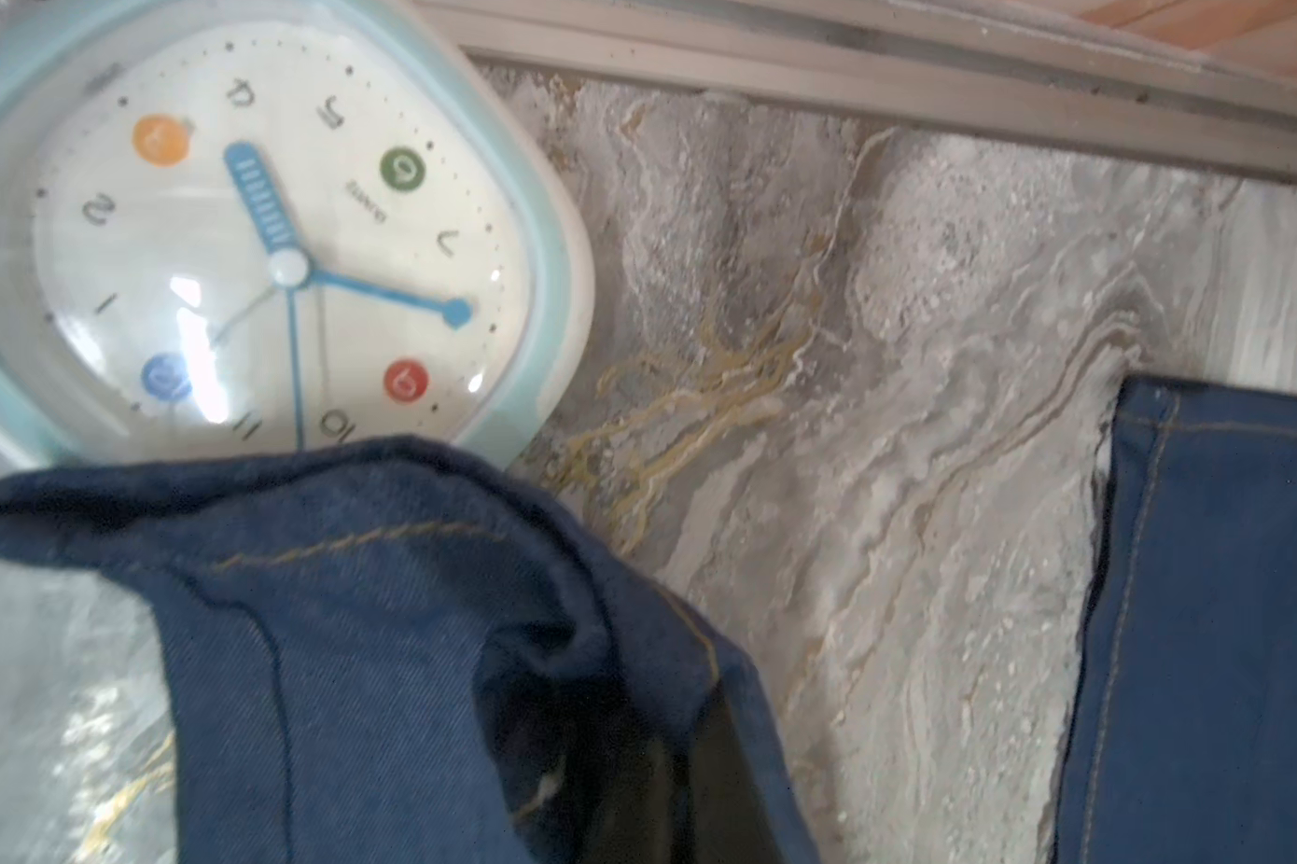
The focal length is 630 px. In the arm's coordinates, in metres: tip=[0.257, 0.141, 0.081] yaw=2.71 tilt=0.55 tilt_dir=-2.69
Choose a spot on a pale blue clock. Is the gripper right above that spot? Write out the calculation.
Pale blue clock: pixel (235, 233)
Going straight down, the gripper lands at: (567, 546)
Offset right in the image ≈ -0.064 m
Offset up in the image ≈ 0.069 m
Image right, in the arm's axes = (cos(yaw), sin(yaw)) = (cos(2.71), sin(2.71)) = (-0.908, 0.418)
Image up, in the arm's axes = (-sin(yaw), cos(yaw)) = (-0.418, -0.908)
Move = offset right × image right + offset up × image up = -0.064 × (-0.908, 0.418) + 0.069 × (-0.418, -0.908) = (0.029, -0.089) m
Goal = tip + move = (0.257, 0.141) + (0.029, -0.089) = (0.286, 0.052) m
Distance to move = √(0.029² + (-0.089)²) = 0.094 m
Lined up (within 0.02 m)? 0.094 ≥ 0.02, so no
